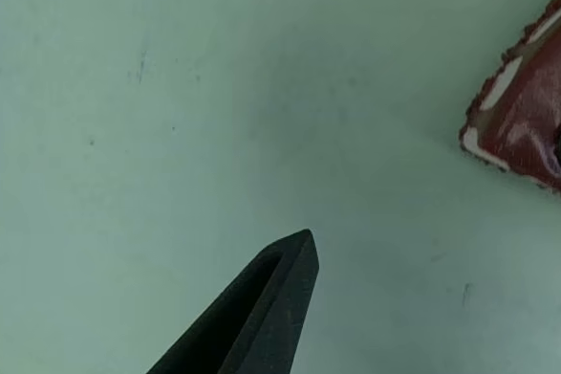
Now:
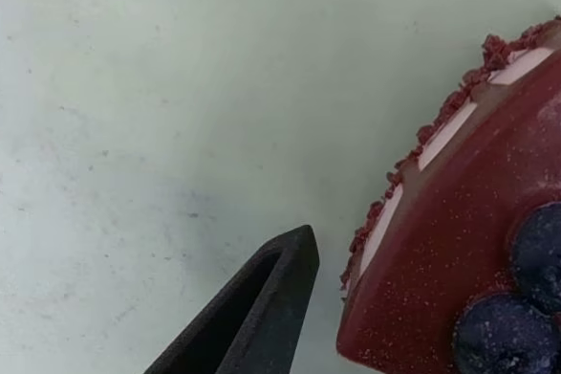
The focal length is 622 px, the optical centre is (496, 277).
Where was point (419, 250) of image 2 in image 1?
[542, 77]
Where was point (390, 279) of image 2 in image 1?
[521, 96]
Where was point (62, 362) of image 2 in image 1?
[241, 185]
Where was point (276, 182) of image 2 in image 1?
[414, 59]
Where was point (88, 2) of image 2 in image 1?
out of view
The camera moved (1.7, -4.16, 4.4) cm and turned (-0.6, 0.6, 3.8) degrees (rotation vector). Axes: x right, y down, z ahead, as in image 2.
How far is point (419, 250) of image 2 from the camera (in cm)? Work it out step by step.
Same point in image 1: (542, 77)
Lens distortion: small
Without the rotation = (542, 77) rotated by (0.6, -0.6, -3.8) degrees = (522, 68)
Parallax in y = 68 − 250 = -182 px
Pixels from centre = 68 − 277 = -209 px
Depth = (focal length × move down − pixels from centre × move ahead) / parallax = (622 × (-4.16) − (-209) × 4.4) / (-182) = (-2587.52 − (-919.6)) / (-182) = -1667.92 / (-182) = 9.2 cm
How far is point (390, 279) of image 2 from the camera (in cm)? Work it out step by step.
Same point in image 1: (521, 96)
Lens distortion: small
Without the rotation = (521, 96) rotated by (0.6, -0.6, -3.8) degrees = (502, 88)
Parallax in y = 88 − 279 = -191 px
Pixels from centre = 88 − 277 = -189 px
Depth = (focal length × move down − pixels from centre × move ahead) / parallax = (622 × (-4.16) − (-189) × 4.4) / (-191) = (-2587.52 − (-831.6)) / (-191) = -1755.92 / (-191) = 9.2 cm
